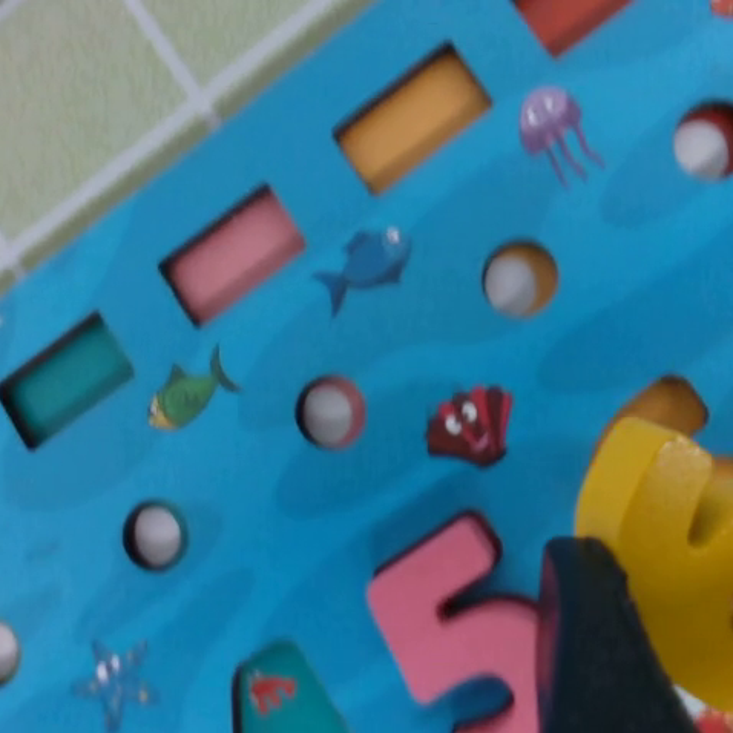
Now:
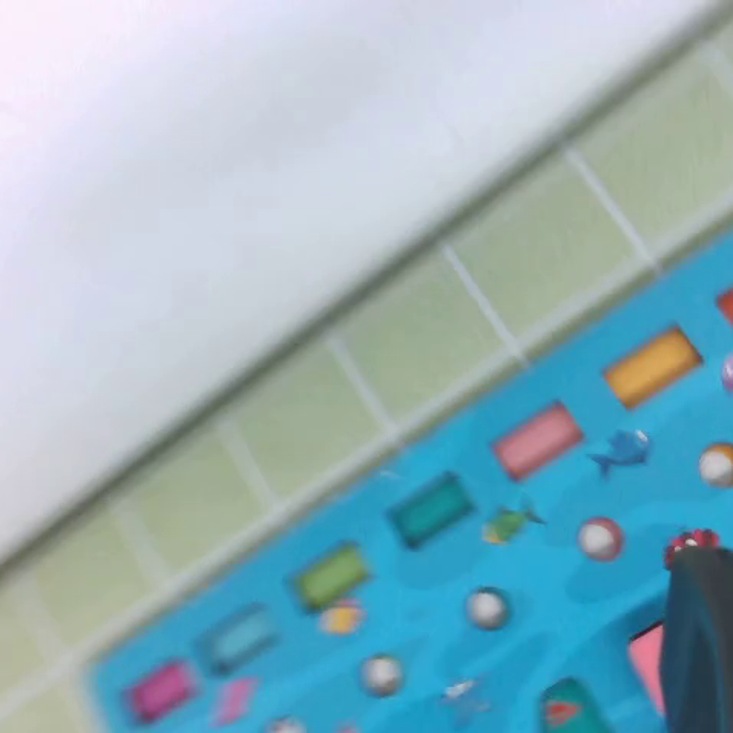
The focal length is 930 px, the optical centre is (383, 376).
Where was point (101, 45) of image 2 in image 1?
out of view
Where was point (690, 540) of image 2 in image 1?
[469, 406]
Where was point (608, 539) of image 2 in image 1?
[341, 411]
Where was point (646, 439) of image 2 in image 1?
[402, 242]
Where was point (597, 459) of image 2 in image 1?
[326, 280]
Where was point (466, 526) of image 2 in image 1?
[121, 403]
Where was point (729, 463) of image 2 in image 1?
[529, 275]
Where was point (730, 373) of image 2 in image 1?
[534, 122]
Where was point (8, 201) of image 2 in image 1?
out of view
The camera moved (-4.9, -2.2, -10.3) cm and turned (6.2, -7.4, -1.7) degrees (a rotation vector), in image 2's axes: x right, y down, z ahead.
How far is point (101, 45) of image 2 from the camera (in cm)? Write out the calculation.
Same point in image 1: out of view, so can't triangulate
Depth ≈ 19.1 cm
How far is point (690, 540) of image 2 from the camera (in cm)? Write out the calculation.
Same point in image 1: (469, 406)
Lens distortion: small
With the camera's turn undone = (469, 406) rotated by (-6.2, 7.4, 1.7) degrees = (591, 514)
Disparity in x = 591 - 690 = -99 px
Pixels from centre = 591 - 383 = 208 px
Depth = (focal length × move right - pixels from centre × move ahead) / disparity = (930 × (-4.9) - 208 × (-10.3)) / (-99) = (-4557 - (-2142.4)) / (-99) = -2414.6 / (-99) = 24.4 cm
